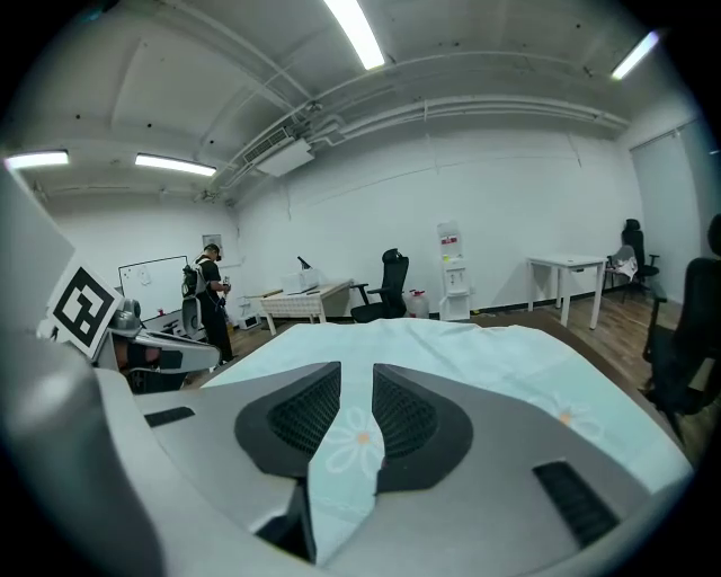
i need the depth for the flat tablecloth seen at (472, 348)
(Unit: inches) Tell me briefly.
From the lens, the flat tablecloth seen at (472, 348) is about 15.4 in away.
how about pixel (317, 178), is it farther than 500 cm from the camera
No.
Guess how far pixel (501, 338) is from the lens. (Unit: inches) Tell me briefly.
In this image, the depth of pixel (501, 338) is roughly 14.9 in.
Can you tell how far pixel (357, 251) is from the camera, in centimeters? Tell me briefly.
From the viewpoint of this photo, pixel (357, 251) is 259.8 cm away.
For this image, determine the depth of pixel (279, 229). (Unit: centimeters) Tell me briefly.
The distance from the camera to pixel (279, 229) is 310.1 cm.
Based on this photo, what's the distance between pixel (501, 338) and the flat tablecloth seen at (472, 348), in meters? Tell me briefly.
Taking depth into account, pixel (501, 338) and the flat tablecloth seen at (472, 348) are 0.096 m apart.
